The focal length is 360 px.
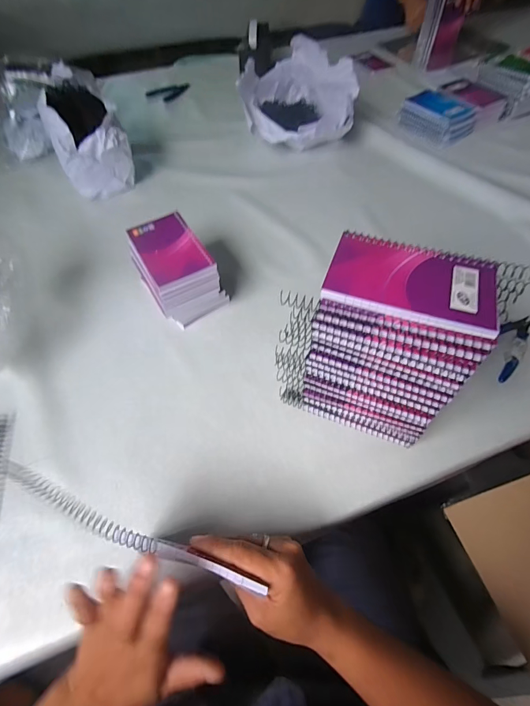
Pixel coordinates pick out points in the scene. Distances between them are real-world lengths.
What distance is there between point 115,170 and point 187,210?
14.4 centimetres

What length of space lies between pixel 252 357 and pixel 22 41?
1676 millimetres

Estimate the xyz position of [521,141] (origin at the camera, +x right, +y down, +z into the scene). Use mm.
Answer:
(557, -460, 776)

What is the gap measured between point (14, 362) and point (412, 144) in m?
0.839

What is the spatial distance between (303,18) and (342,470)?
7.881 ft

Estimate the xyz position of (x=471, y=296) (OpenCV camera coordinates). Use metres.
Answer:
(0.159, -0.044, 0.275)

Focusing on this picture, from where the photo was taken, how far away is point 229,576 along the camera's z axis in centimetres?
27.2

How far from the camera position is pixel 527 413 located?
0.416 metres

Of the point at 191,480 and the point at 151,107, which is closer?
the point at 191,480

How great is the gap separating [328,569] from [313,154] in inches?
30.33

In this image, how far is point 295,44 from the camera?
76.3 cm

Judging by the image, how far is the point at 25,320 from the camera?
47.9 cm

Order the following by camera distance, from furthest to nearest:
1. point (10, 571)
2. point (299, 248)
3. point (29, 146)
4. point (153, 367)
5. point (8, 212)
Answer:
point (29, 146)
point (8, 212)
point (299, 248)
point (153, 367)
point (10, 571)

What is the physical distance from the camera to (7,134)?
75.4cm

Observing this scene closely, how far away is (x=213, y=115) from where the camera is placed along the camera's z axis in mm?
864

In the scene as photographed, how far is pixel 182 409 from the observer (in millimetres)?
440

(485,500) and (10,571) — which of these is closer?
(10,571)

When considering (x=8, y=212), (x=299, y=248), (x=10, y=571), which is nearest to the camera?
(x=10, y=571)

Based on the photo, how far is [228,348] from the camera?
0.488 meters

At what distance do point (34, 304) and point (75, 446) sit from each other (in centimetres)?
22.8

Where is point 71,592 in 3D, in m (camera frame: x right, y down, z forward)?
(-0.138, 0.171, 0.254)

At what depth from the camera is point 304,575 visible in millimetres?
286

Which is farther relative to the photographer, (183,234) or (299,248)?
(299,248)
